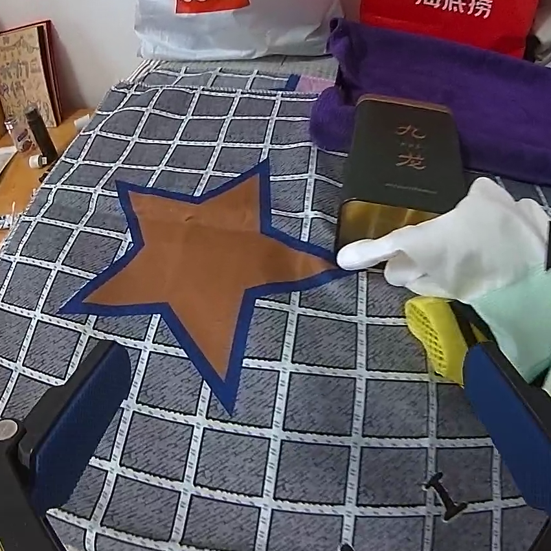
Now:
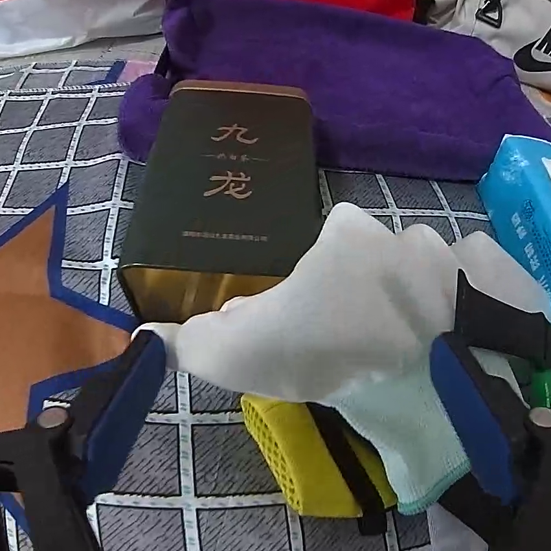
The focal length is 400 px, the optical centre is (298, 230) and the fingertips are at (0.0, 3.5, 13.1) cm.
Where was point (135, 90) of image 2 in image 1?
[325, 97]
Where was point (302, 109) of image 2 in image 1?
[449, 121]
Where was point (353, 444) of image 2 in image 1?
[477, 335]
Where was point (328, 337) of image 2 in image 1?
[471, 251]
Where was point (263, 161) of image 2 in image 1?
[430, 149]
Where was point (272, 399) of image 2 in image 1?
[430, 297]
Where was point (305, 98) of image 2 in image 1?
[450, 113]
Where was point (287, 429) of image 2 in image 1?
[440, 316]
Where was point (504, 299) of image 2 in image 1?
out of view
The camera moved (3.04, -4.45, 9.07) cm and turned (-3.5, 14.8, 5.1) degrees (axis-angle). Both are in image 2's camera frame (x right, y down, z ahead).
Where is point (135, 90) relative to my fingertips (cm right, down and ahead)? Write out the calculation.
Same point in image 1: (325, 97)
Lens distortion: too large to triangulate
Estimated depth ≈ 22.1 cm
Right of the camera ≈ -10.0 cm
Down from the camera ≈ -8.7 cm
Offset = (right, down, depth) − fingertips = (-10.0, -8.7, 22.1) − (0.0, 3.5, 13.1) = (-10.0, -12.2, 9.0) cm
Between the fingers? no
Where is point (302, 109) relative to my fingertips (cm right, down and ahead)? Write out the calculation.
Same point in image 1: (449, 121)
Lens distortion: too large to triangulate
Estimated depth ≈ 20.2 cm
Right of the camera ≈ 0.2 cm
Down from the camera ≈ -6.3 cm
Offset = (right, down, depth) − fingertips = (0.2, -6.3, 20.2) − (0.0, 3.5, 13.1) = (0.2, -9.8, 7.1) cm
Between the fingers? no
